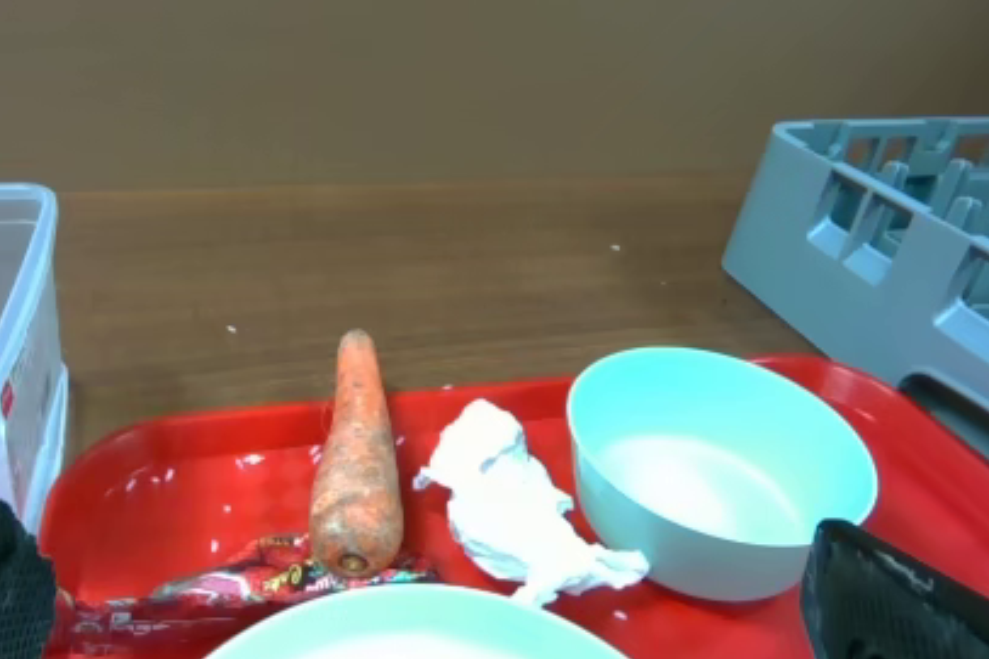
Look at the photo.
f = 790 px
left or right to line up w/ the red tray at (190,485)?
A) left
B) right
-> A) left
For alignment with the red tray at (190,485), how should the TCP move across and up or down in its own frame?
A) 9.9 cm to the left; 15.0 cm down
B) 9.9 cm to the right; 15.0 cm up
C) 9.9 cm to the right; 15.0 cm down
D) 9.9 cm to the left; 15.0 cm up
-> A) 9.9 cm to the left; 15.0 cm down
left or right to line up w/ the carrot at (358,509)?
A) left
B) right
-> A) left
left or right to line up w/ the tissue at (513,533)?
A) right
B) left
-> A) right
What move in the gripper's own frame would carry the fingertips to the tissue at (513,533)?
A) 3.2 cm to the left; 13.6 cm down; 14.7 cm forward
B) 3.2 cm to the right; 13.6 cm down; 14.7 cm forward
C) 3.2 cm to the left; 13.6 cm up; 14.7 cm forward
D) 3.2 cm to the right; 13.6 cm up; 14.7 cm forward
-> B) 3.2 cm to the right; 13.6 cm down; 14.7 cm forward
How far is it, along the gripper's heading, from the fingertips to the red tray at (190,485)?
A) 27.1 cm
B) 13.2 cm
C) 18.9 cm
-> C) 18.9 cm
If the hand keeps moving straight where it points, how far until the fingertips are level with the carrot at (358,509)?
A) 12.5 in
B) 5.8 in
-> B) 5.8 in
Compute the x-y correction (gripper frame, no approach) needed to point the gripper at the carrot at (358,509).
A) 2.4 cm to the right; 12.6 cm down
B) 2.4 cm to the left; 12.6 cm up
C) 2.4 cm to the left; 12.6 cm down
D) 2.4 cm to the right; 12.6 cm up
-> C) 2.4 cm to the left; 12.6 cm down
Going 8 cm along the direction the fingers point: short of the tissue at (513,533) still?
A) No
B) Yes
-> B) Yes
